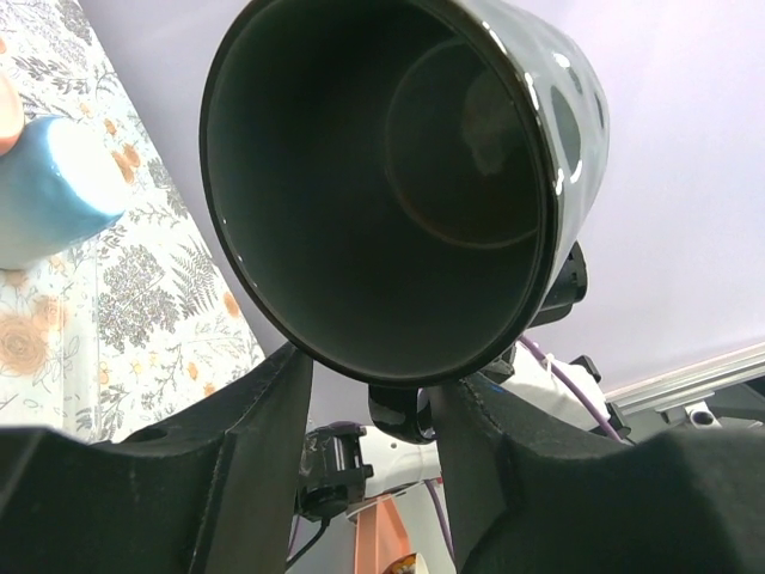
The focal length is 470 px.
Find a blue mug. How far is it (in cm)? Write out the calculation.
Position in the image: (62, 184)
Opposite edges: (63, 117), (63, 250)
Span in pixels = 250 - 117 = 133 px
Real span: about 9.2 cm
Depth = focal length * real span / span in pixels = 470 * 9.2 / 133 = 32.5 cm
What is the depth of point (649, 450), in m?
0.035
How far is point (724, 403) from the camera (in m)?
0.828
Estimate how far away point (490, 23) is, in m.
0.075
